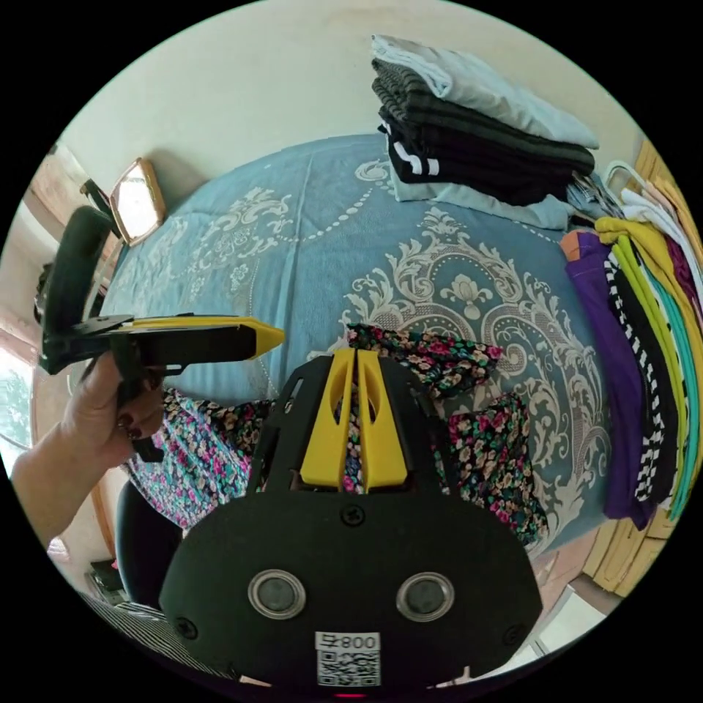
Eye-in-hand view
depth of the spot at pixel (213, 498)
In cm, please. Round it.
20 centimetres
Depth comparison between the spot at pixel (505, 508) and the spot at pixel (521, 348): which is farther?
the spot at pixel (521, 348)
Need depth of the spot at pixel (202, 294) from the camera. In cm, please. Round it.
32 centimetres
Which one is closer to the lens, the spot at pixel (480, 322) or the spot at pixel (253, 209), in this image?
the spot at pixel (480, 322)
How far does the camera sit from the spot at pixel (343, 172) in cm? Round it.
35 centimetres
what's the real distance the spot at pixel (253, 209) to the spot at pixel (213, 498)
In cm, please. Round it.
55 centimetres
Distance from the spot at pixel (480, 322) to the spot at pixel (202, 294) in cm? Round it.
45 centimetres
